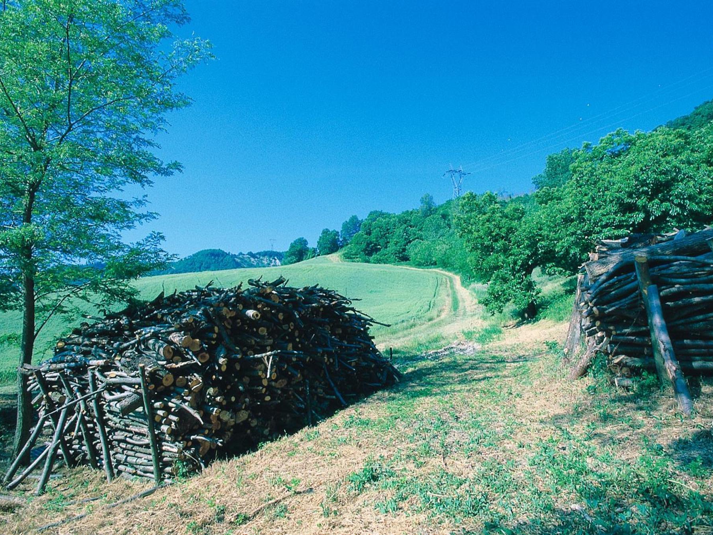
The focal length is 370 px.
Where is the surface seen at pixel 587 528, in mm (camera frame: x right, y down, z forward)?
(1845, 2080, 2894)

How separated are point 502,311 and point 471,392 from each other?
18.0 m

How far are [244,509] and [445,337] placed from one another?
1796 centimetres

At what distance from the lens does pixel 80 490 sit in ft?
21.2

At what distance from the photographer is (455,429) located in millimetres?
5721

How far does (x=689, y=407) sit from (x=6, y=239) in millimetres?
11757

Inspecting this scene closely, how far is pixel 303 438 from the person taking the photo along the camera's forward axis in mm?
6756

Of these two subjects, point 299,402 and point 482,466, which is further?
point 299,402

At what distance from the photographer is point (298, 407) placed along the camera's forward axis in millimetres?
7947

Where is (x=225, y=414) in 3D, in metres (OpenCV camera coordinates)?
(-2.27, 2.55, 6.56)

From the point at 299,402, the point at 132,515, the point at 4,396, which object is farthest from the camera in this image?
the point at 4,396

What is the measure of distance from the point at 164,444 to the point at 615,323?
787 centimetres

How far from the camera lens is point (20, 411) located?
8.22 meters

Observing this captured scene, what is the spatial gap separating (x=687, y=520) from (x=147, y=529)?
17.9ft

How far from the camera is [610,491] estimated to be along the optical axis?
10.9ft

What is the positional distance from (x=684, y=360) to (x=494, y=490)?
13.6 ft

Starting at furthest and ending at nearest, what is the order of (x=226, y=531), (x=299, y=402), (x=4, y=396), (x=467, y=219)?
(x=467, y=219)
(x=4, y=396)
(x=299, y=402)
(x=226, y=531)

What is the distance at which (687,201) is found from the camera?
603 inches

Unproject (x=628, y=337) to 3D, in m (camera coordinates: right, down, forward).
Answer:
(4.53, 1.15, 6.01)

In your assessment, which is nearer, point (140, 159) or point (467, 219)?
point (140, 159)

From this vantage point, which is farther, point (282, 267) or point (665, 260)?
point (282, 267)

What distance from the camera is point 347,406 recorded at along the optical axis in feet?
28.0

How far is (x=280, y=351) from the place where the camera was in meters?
7.58
